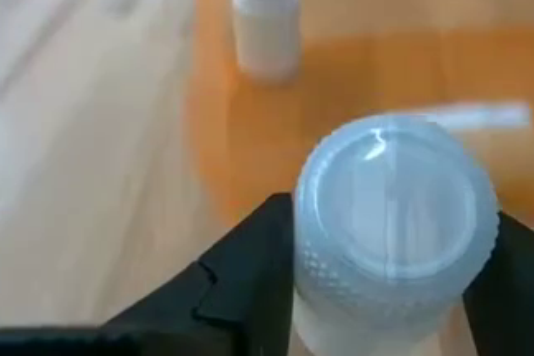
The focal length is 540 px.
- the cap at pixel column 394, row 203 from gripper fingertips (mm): 26
